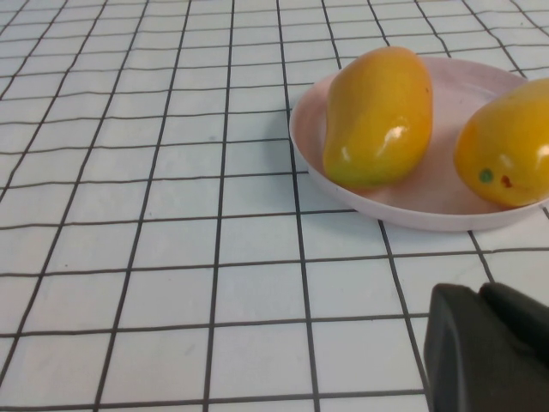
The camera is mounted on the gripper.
Query: Please report how much more distance separates the camera from the surface at (24, 179) than from the surface at (498, 145). Measure in centimeters.
Result: 7.8
Query: Measure the surface at (194, 396) to the surface at (24, 179), straight line. Measure in centimeters.
Result: 20.8
Query: What depth does the camera see the surface at (194, 396) at? Measure in centimeters.
Result: 23.3
